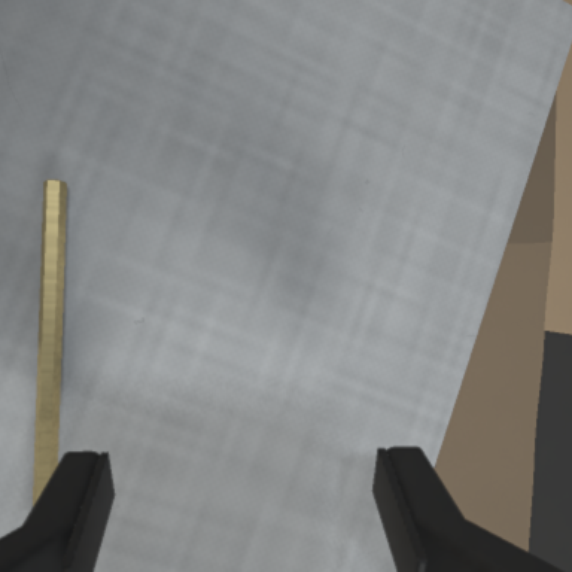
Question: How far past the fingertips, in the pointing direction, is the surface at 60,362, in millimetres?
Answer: 21 mm

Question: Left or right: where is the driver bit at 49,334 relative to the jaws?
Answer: Left

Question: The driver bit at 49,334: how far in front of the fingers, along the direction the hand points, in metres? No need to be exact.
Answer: 0.02 m

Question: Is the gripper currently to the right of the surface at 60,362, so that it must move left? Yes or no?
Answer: Yes

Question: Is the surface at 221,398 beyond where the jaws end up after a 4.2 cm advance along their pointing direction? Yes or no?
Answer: No

